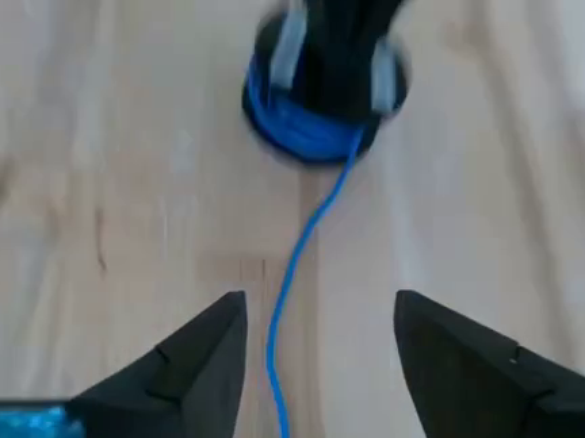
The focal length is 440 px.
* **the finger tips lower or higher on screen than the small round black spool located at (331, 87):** Lower.
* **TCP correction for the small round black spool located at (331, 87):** 10 mm to the right; 53 mm up.
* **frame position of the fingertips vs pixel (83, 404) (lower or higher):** Higher.
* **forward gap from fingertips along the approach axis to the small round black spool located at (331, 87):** 89 mm.
